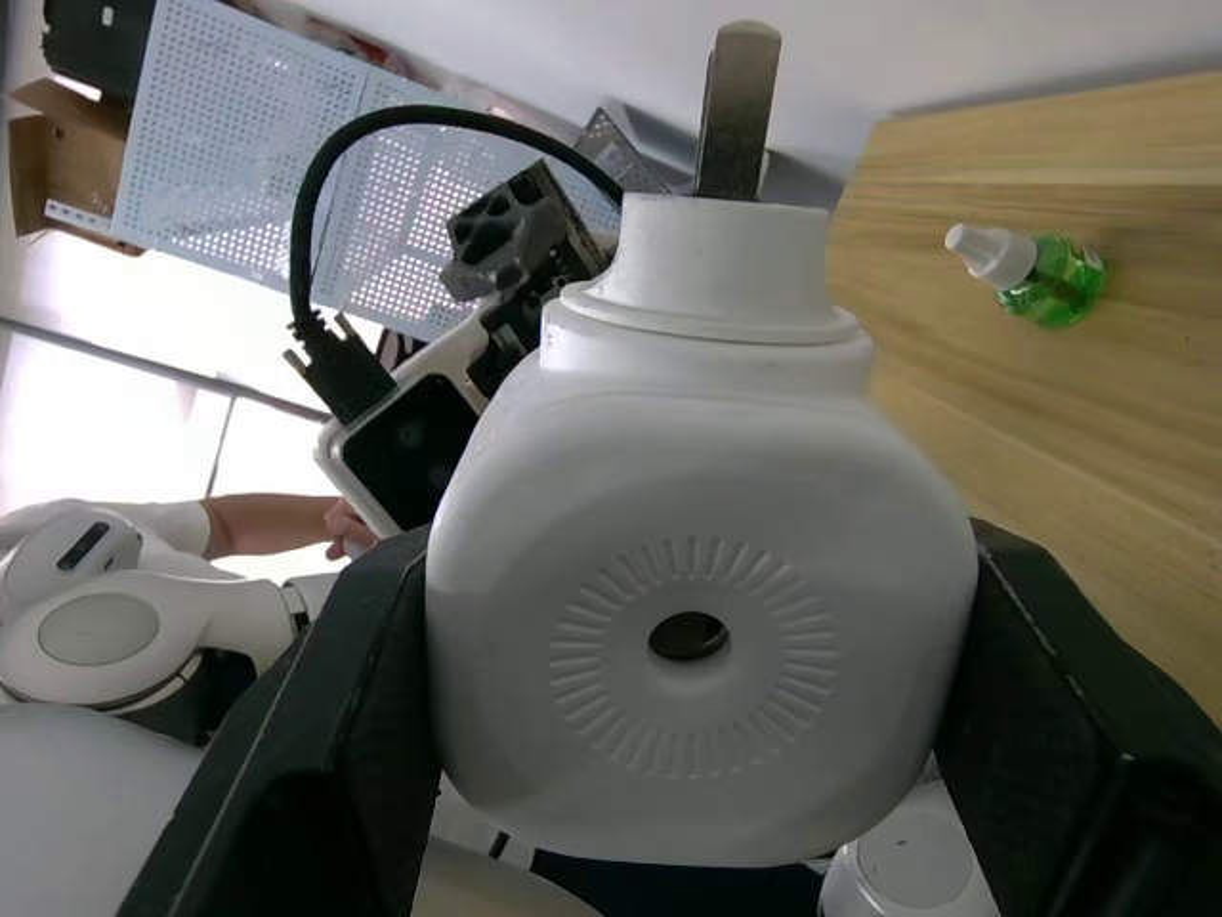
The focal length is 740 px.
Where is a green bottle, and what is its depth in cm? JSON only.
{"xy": [1045, 277], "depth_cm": 37.9}
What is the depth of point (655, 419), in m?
0.069
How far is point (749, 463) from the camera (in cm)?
6.9
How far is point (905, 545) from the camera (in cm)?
7.1
